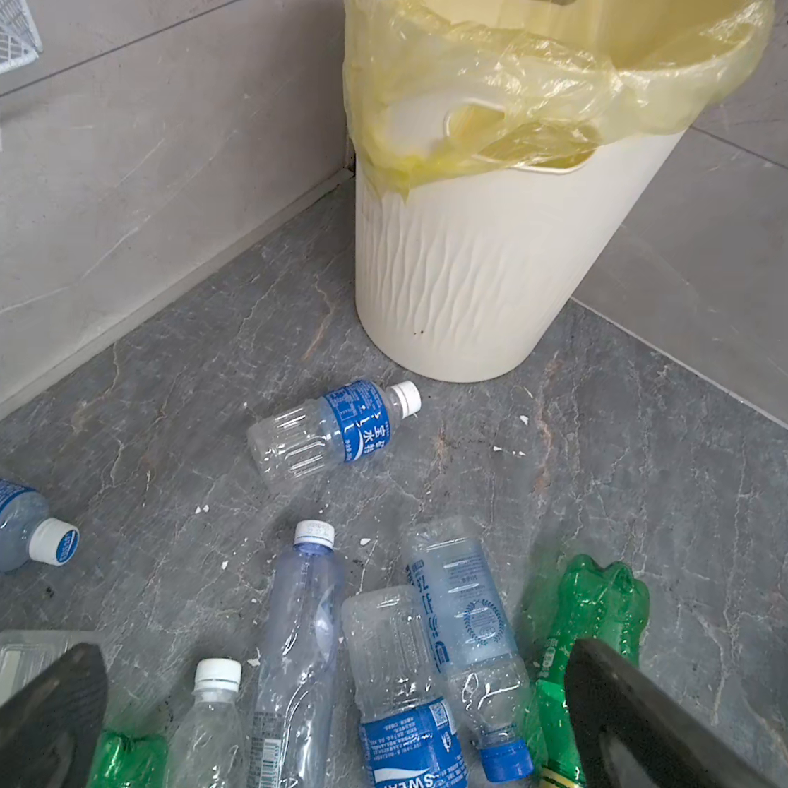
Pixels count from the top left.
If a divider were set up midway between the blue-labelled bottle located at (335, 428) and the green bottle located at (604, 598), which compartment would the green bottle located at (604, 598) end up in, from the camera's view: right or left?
right
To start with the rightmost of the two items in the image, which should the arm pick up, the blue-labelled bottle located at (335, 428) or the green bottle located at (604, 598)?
the green bottle
